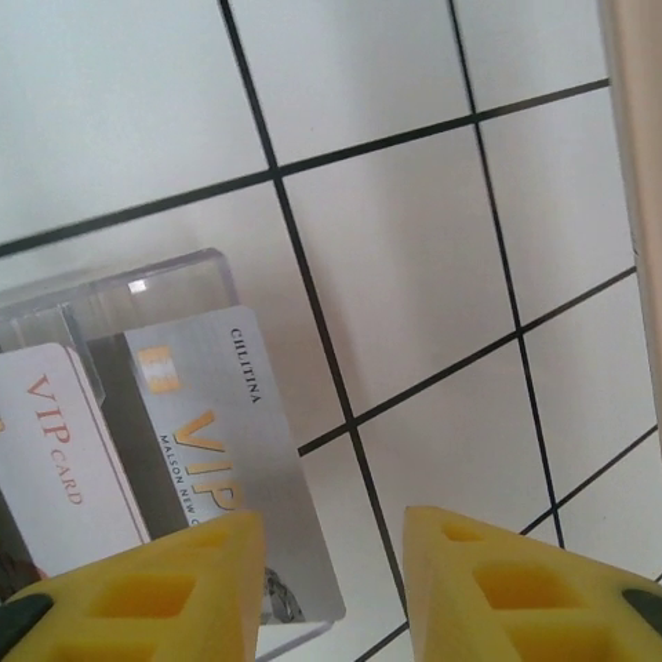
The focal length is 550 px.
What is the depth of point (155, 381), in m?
0.12
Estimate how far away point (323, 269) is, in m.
0.20
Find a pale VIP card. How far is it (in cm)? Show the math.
Pixel: (203, 371)
Edge pixels: (176, 492), (297, 454)
Size in pixels = √((297 - 176)² + (492 - 454)²) = 127 px
True size ≈ 3.1 cm
Depth = focal length · true size / size in pixels = 550 · 3.1 / 127 = 13.4 cm
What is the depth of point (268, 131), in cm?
18.9
